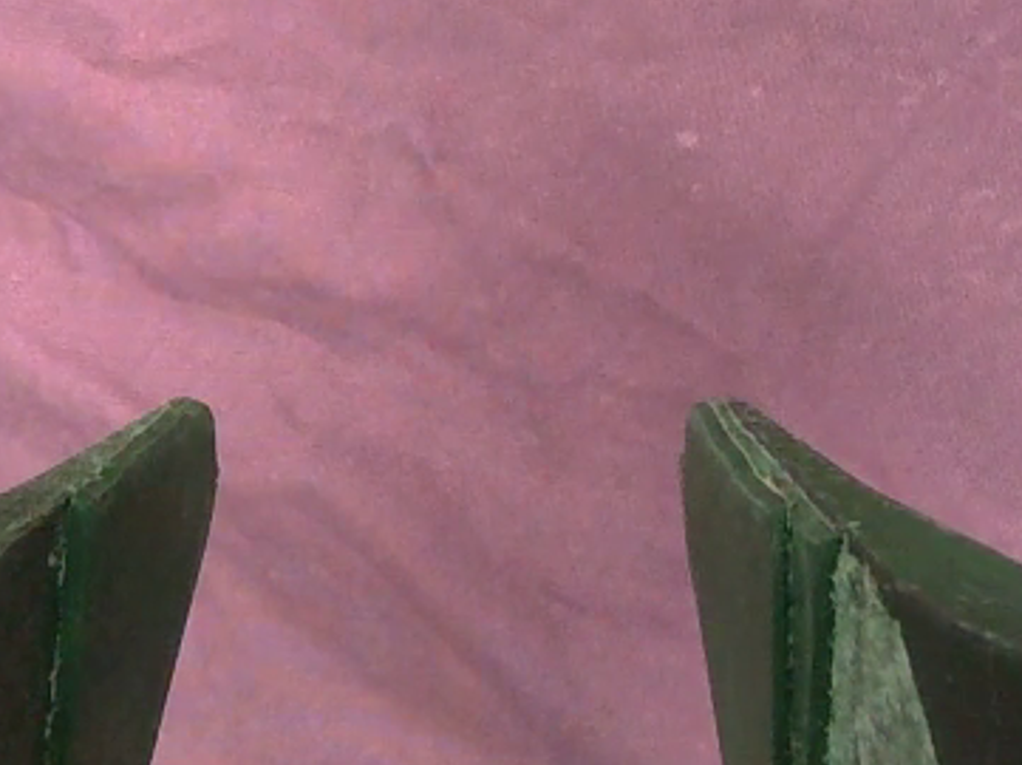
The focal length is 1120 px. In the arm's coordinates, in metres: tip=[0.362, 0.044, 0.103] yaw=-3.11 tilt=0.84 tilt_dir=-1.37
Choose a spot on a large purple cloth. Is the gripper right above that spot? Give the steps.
Large purple cloth: at (451, 43)
Where the gripper would land: (530, 353)
Gap right in the image ~ -0.016 m
Gap up in the image ~ 0.064 m
Image right, in the arm's axes = (cos(yaw), sin(yaw)) = (cos(-3.11), sin(-3.11)) = (-1.000, -0.032)
Image up, in the arm's axes = (-sin(yaw), cos(yaw)) = (0.032, -1.000)
Move = gap right * image right + gap up * image up = -0.016 * (-1.000, -0.032) + 0.064 * (0.032, -1.000) = (0.018, -0.063) m
Target = tip + move = (0.362, 0.044) + (0.018, -0.063) = (0.380, -0.019) m
Length of the move = sqrt(0.018**2 + (-0.063)**2) = 0.066 m
Lined up (within 0.02 m)? 0.066 >= 0.02, so no
